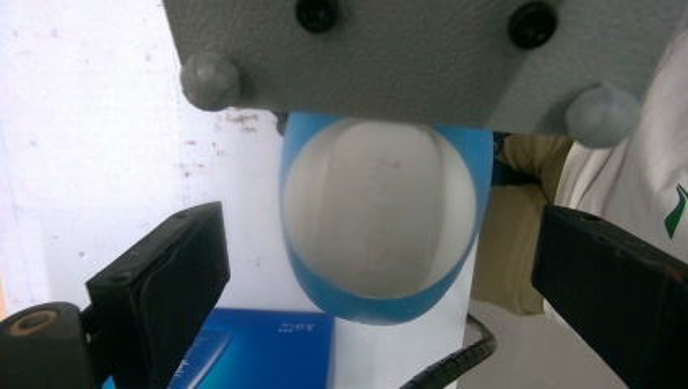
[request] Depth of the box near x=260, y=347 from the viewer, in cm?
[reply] 31.6 cm
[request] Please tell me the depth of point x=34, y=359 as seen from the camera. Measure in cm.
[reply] 5.1 cm
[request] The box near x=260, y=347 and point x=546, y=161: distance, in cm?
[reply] 40.6 cm
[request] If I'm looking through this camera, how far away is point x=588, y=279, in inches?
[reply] 3.0 in
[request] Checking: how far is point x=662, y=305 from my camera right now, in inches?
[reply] 2.4 in
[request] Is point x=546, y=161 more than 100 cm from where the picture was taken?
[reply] Nope
